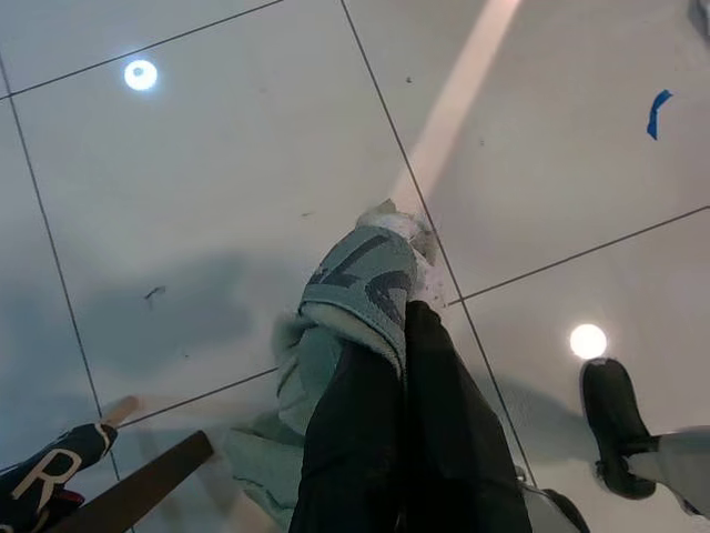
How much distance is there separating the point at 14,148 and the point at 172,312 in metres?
0.370

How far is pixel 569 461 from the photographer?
0.647m

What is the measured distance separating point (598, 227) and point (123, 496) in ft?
2.296

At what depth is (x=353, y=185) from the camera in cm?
69.5

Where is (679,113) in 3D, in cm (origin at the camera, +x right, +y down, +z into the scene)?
(50.2, -24.5, 71.4)

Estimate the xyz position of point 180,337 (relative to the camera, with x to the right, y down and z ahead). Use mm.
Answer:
(-270, 102, 670)

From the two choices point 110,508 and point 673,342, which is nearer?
point 110,508

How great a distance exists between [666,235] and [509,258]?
0.795ft

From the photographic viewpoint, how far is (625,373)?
2.116 feet

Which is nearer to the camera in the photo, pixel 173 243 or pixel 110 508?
pixel 110 508

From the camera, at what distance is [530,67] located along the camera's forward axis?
0.723 m

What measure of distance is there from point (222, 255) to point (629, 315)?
2.015 feet

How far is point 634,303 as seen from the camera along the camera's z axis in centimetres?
67.2

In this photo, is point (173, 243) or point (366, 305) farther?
point (173, 243)

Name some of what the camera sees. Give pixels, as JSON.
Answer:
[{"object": "pale grey-green garment", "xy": [355, 279]}]

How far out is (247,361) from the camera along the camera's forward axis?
665 mm

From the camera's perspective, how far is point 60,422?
65.6 cm

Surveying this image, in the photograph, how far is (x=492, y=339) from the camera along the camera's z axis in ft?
2.184
